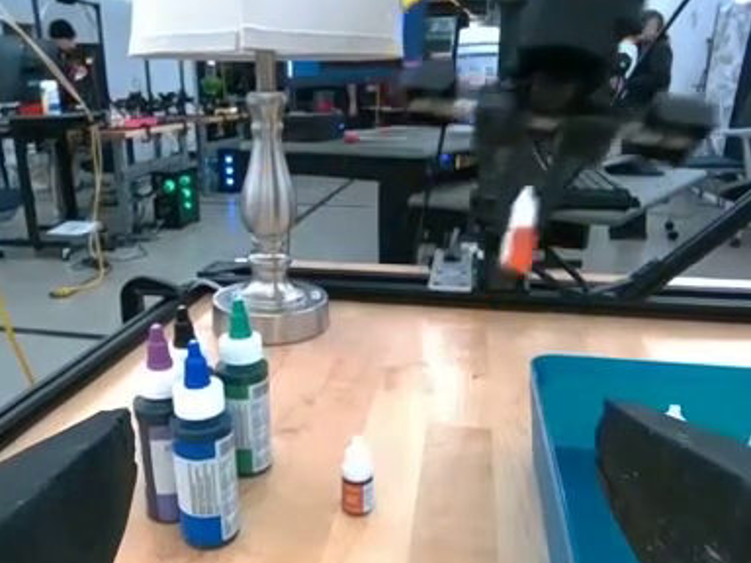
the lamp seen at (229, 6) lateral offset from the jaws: 6.6 cm to the left
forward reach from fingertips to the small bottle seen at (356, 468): 23.1 cm
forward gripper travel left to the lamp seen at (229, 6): 42.3 cm
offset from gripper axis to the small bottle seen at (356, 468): 2.2 cm to the right, then 16.6 cm down
